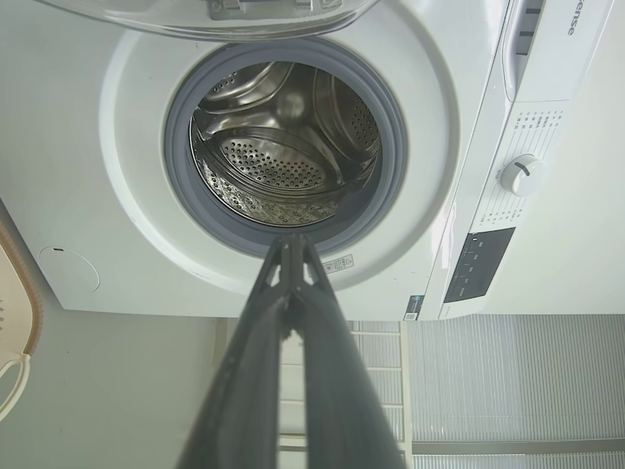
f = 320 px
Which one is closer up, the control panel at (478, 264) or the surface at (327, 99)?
the control panel at (478, 264)
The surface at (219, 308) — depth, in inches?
approx. 23.6 in
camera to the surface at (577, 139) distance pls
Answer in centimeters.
approx. 47.4 cm
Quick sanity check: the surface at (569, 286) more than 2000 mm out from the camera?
no
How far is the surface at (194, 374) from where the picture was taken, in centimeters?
approx. 143.0 cm
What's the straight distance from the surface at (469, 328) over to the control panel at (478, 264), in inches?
approx. 69.1 in
